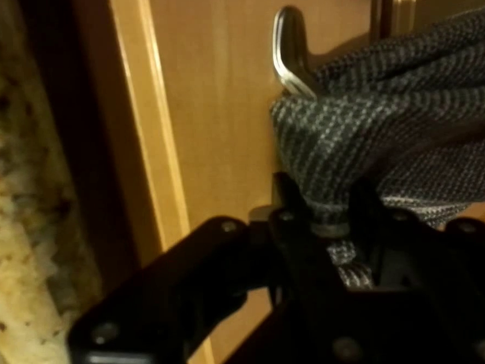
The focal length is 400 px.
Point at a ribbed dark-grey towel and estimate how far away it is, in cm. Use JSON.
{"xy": [451, 115], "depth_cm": 15.8}
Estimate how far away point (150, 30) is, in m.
0.128
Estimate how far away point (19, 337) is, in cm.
11.5
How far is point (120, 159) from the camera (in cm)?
14.1
